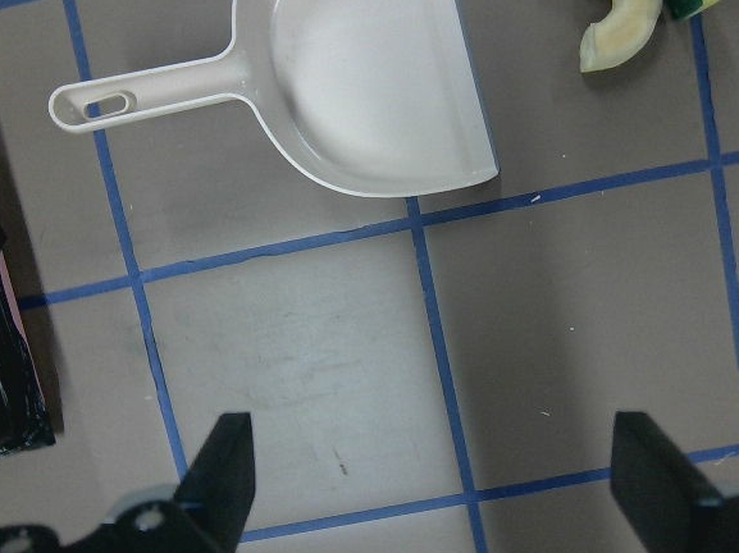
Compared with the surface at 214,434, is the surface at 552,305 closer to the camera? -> no
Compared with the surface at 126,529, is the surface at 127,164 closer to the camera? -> no
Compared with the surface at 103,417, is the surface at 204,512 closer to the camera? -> yes
